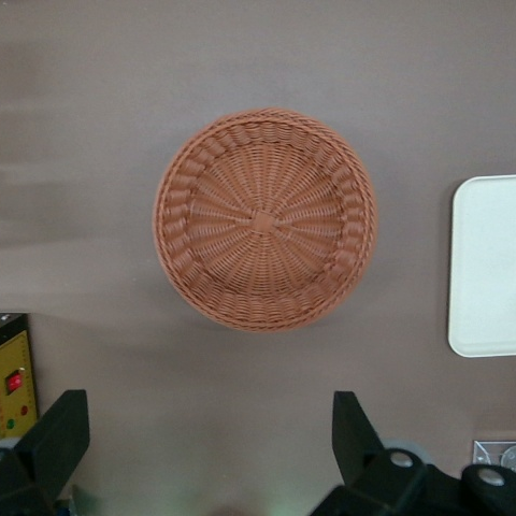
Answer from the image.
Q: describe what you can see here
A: a round woven basket sits empty on a plain grey surface, with a white tray partly in view on the right. on the left edge there's part of a yellow and black box with a red switch. two dark gripper fingers reach in from the bottom.
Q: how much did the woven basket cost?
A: can't tell from the photo
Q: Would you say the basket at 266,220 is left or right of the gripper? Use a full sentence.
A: The lateral correction needed for the basket at 266,220 is to the right.
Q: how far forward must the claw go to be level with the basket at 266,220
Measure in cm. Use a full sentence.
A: The forward offset of the basket at 266,220 from the gripper's fingertips along the approach axis is 43.6 centimetres.
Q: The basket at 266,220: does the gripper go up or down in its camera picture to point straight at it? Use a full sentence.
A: The gripper, to aim squarely at the basket at 266,220, must move in the image up.
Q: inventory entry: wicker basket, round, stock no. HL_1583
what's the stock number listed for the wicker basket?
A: HL_1583
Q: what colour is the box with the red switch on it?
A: its visible panel is yellow, with a black edge.
